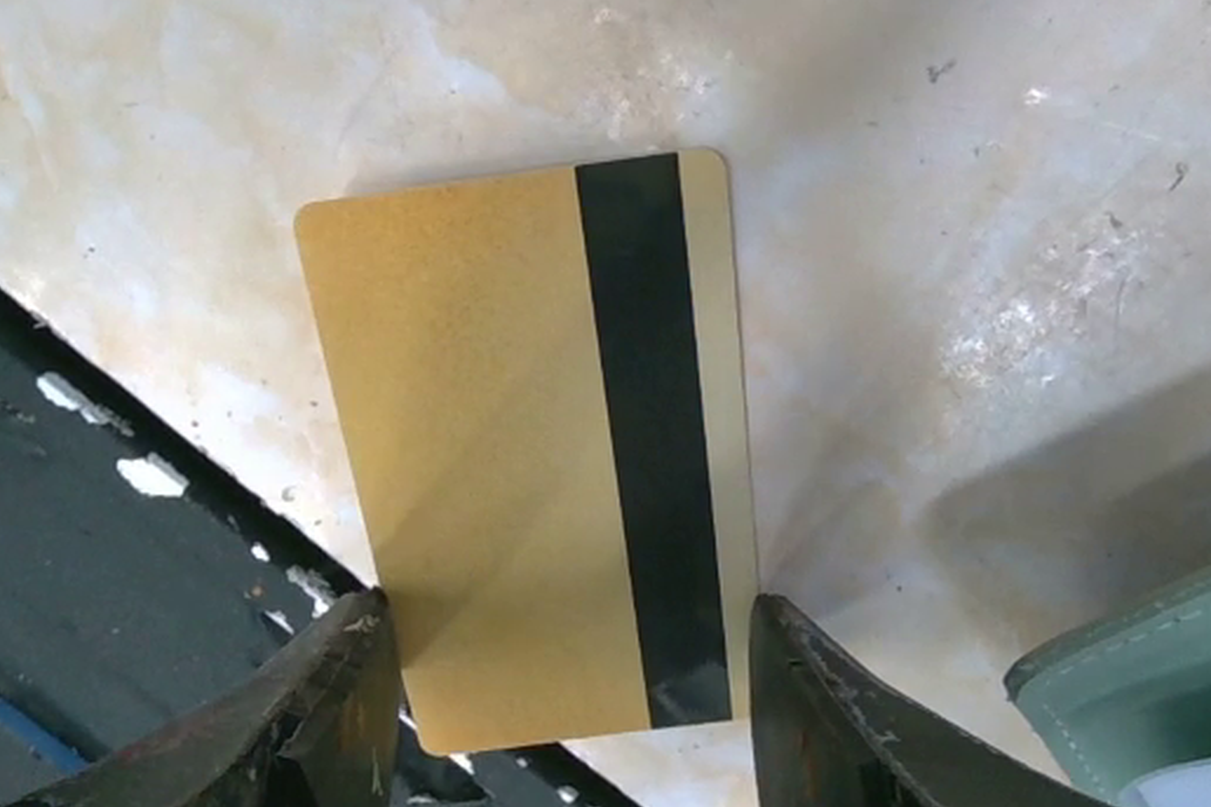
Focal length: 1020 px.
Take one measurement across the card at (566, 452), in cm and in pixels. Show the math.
Actual size ~ 5.7 cm
Edges: (356, 479), (745, 430)
Size in the image = sqrt((745 - 356)**2 + (479 - 430)**2) = 392 px
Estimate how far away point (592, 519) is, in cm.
14.6
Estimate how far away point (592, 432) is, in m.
0.141
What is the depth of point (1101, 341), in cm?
12.7
